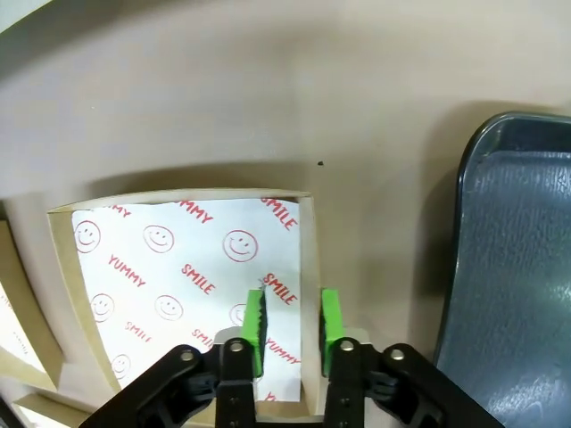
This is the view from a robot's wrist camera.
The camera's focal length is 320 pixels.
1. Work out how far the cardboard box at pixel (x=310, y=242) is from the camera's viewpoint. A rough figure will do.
approximately 16 cm
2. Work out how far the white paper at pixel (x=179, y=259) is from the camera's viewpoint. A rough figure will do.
approximately 17 cm
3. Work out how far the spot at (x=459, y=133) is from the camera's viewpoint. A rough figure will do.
approximately 14 cm
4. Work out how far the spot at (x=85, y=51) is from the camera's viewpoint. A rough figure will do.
approximately 13 cm
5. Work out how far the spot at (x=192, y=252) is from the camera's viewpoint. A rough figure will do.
approximately 16 cm
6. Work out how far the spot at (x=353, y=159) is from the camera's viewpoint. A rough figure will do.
approximately 15 cm
